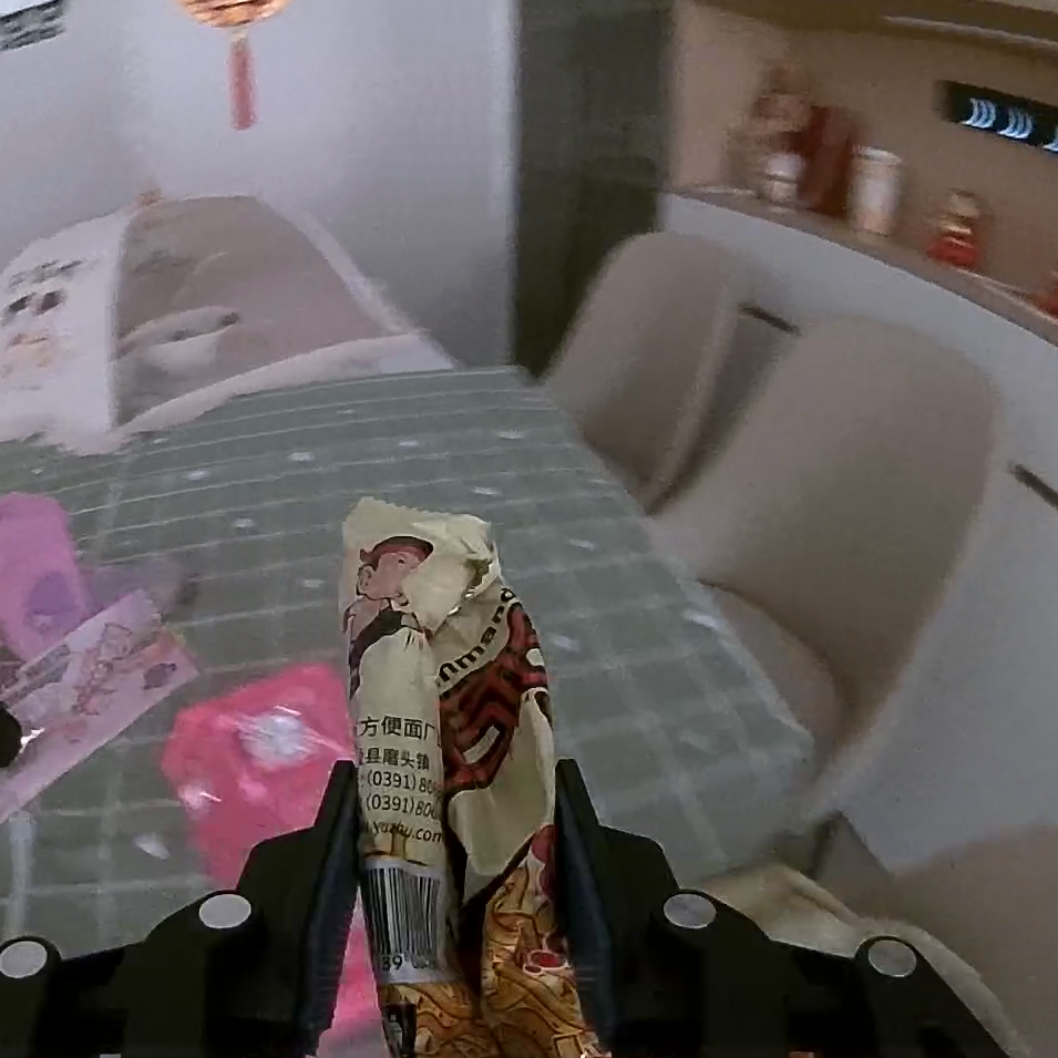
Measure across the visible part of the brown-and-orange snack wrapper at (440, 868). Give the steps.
Actual size ≈ 3.1 cm
Opposite edges: (361, 884), (556, 845)
Apparent size = √((556 - 361)² + (884 - 845)²) = 199 px
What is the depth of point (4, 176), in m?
1.365
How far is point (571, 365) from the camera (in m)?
1.275
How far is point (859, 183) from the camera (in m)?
0.947
